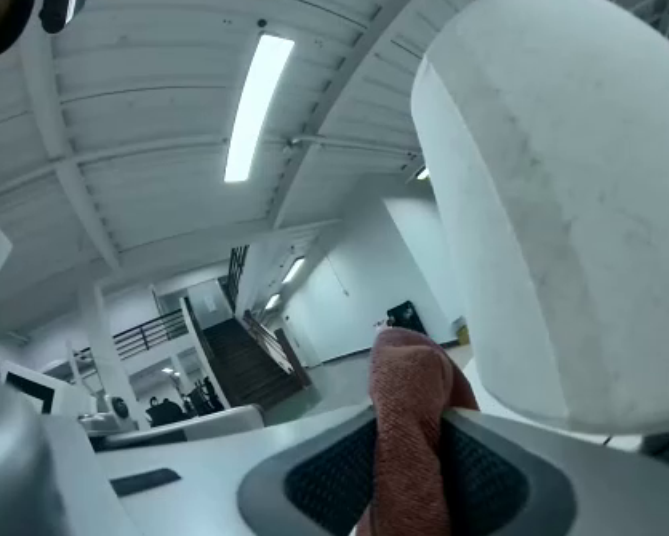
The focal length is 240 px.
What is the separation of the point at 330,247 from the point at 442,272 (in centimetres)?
217.8

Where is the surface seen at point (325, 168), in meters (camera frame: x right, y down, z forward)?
(-0.147, -1.260, 3.067)

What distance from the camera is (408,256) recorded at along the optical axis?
10.673ft

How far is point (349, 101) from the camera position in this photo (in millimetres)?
2180

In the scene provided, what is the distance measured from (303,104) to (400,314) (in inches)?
115.43

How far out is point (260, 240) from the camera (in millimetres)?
3572

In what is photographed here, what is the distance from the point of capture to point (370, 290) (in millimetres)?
4069

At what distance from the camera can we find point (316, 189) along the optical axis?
3394 mm

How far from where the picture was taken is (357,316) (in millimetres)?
4541

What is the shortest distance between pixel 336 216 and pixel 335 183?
33.05 inches

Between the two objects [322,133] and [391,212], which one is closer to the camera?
[322,133]

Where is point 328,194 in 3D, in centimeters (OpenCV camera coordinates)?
(-10.7, -110.4, 366.5)

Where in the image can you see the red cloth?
[405, 527]

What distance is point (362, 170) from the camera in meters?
3.411

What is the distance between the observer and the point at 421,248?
10.930 feet

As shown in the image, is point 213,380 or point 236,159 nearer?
point 236,159

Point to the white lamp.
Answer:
(613, 207)

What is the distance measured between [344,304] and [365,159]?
8.950 feet

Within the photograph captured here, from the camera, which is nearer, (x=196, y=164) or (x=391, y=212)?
(x=196, y=164)
